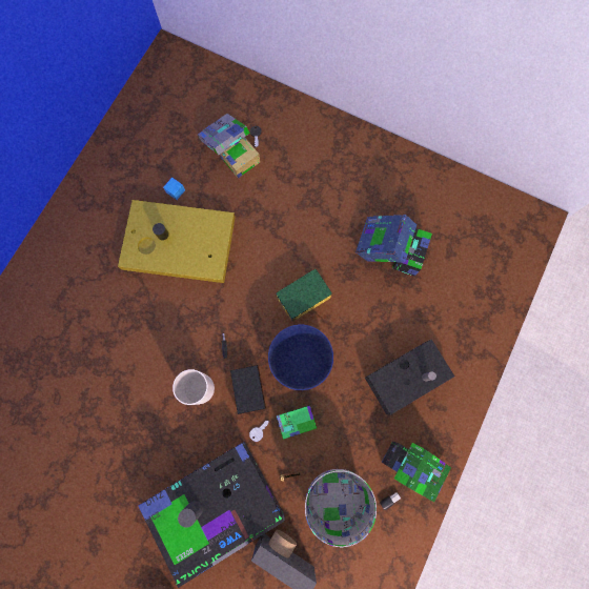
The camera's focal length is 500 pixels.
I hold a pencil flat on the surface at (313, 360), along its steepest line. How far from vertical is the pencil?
90°

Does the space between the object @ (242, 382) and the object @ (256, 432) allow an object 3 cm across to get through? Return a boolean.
false

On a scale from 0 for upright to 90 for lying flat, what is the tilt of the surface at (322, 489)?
90°

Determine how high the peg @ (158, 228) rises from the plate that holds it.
3 cm

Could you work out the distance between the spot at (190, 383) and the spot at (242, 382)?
10 cm

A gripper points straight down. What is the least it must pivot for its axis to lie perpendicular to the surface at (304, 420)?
0°

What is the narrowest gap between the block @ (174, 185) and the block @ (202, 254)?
2 cm

